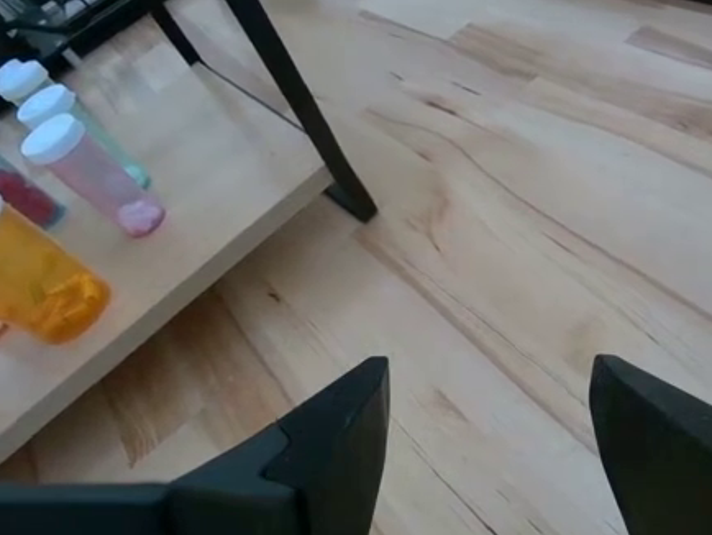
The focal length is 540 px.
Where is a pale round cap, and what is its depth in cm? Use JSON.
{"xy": [51, 102], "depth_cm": 25.8}
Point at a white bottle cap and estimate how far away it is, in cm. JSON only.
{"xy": [51, 140], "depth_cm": 23.6}
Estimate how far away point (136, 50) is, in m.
0.560
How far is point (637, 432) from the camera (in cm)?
8.5
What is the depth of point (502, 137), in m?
0.302
